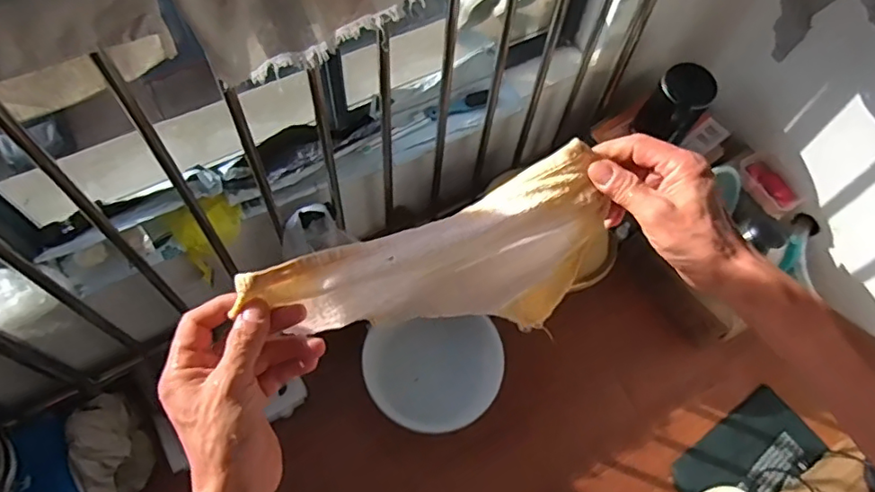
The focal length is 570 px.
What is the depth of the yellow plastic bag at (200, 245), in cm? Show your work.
Edges: (162, 217), (213, 282)
True size: about 17.3 cm
Apparent size = sqrt((213 - 162)^2 + (282 - 217)^2) = 83 px
Depth = focal length * true size / apparent size = 570 * 17.3 / 83 = 118.8 cm
